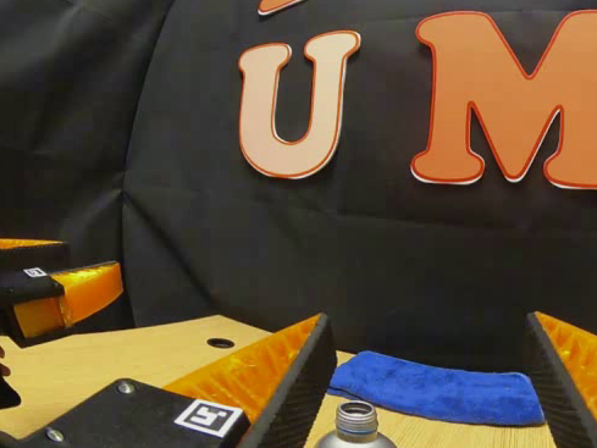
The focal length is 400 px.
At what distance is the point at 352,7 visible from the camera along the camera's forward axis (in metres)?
0.62

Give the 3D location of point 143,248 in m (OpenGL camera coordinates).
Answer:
(-0.413, -0.088, -0.974)

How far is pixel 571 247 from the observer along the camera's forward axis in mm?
450

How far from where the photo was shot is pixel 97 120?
0.91 metres

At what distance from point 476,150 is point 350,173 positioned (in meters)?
0.21

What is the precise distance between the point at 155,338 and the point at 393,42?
779 millimetres

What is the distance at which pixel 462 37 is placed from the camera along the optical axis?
0.50 m

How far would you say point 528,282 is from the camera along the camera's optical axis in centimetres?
49.5

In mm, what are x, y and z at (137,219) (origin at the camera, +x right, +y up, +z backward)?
(-433, -6, -980)

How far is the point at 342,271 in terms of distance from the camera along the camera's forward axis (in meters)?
0.67

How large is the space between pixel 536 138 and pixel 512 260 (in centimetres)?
20.7

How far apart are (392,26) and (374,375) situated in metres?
0.65

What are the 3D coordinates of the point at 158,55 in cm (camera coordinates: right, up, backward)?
(-43.3, 49.2, -96.6)

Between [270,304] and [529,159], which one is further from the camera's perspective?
[270,304]

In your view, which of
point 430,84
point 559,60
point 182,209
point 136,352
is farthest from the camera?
point 182,209

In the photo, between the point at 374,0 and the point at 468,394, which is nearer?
the point at 468,394

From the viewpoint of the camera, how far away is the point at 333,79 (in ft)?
2.09

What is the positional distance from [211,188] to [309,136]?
276mm

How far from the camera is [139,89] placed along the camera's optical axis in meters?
0.99

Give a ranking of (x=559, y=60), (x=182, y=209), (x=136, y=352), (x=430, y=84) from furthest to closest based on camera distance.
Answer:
(x=182, y=209)
(x=136, y=352)
(x=430, y=84)
(x=559, y=60)

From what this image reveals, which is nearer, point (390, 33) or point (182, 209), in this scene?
point (390, 33)

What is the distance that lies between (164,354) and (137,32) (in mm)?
920

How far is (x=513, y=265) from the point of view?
0.50 metres
